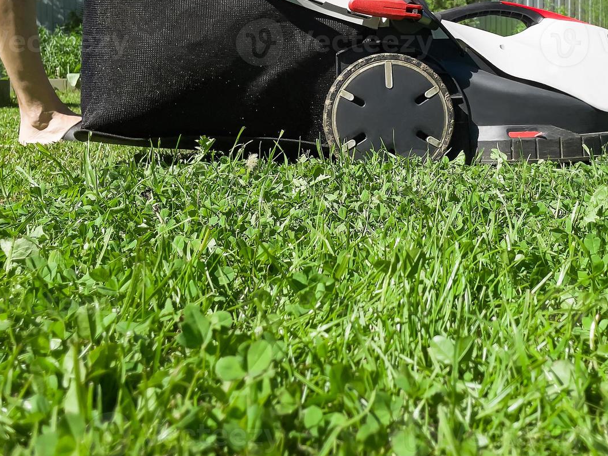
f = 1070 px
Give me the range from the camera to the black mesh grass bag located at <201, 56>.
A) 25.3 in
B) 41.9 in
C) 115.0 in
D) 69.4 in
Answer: D
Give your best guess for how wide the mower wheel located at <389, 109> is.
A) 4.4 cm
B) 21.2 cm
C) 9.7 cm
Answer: B
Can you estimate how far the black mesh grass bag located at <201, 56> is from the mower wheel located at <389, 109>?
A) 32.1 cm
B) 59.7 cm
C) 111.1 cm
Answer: A
